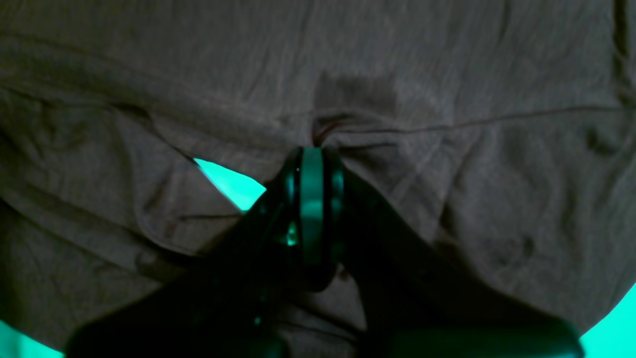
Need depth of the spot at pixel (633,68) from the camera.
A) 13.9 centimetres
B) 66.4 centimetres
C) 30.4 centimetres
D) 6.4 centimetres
A)
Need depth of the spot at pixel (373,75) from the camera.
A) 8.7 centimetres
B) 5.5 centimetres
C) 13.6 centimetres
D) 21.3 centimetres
C)
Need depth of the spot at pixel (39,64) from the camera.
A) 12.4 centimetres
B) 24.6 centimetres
A)
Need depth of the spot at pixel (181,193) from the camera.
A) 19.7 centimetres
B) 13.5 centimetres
B)
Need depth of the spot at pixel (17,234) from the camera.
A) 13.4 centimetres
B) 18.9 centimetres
A)
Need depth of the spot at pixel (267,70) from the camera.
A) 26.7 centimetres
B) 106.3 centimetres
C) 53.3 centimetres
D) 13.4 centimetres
D)
